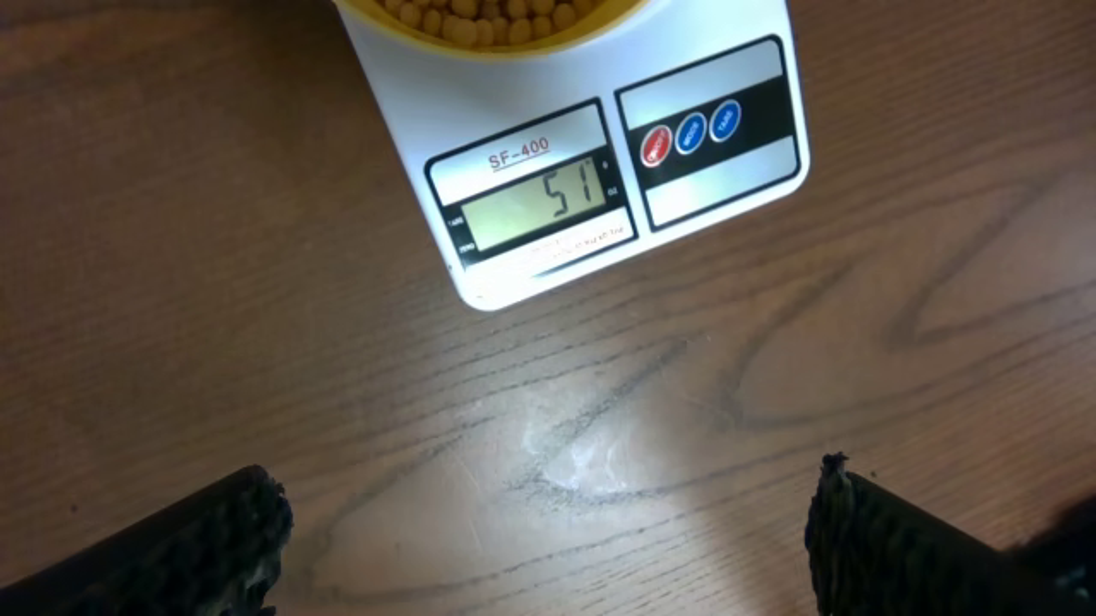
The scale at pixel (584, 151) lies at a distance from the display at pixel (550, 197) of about 2.1 centimeters.
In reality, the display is 1.8 centimeters wide.
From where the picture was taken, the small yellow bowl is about 15.0 centimeters away.
